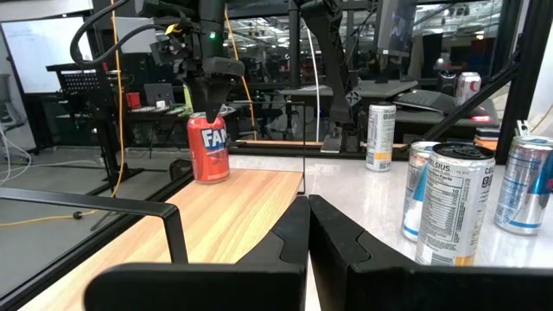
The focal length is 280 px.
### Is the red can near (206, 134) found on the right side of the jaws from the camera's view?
no

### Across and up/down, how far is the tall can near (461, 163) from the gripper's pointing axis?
right 15.8 cm; down 3.7 cm

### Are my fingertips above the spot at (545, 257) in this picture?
yes

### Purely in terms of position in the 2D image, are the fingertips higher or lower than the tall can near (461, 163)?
lower

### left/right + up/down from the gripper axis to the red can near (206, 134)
left 13.3 cm; down 6.6 cm

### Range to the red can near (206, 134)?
approx. 46.7 cm

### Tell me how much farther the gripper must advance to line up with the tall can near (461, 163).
approx. 14.3 cm

